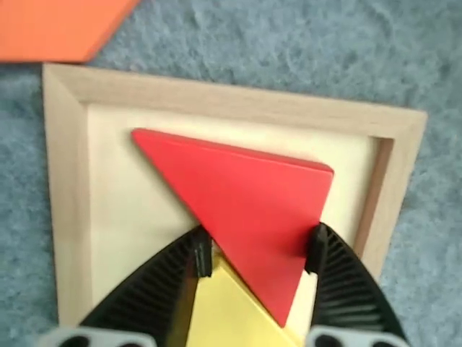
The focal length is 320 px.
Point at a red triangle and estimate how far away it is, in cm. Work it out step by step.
Position in the image: (242, 191)
Edges: (206, 229), (296, 158)
Apparent span = sqrt((296 - 206)^2 + (229 - 158)^2) = 115 px
True span: about 4.0 cm
Distance = focal length * true span / apparent span = 320 * 4.0 / 115 = 11.1 cm
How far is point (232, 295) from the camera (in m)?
0.126
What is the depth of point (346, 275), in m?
0.093
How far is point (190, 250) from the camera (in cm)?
10.5
